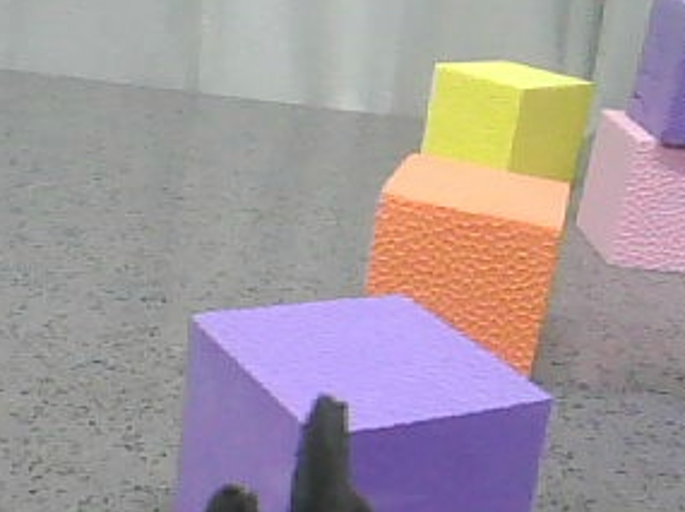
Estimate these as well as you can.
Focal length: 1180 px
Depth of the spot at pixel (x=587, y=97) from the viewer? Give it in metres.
Approx. 0.642 m.
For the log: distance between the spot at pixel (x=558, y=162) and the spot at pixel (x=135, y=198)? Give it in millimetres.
Approx. 235 mm.
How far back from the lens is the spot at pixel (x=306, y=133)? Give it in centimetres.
Approx. 70.6 cm.
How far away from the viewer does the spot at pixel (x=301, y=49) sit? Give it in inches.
Approx. 30.5 in.
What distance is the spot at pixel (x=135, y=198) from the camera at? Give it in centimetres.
Approx. 54.1 cm.
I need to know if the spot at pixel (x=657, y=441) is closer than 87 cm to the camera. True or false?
True.
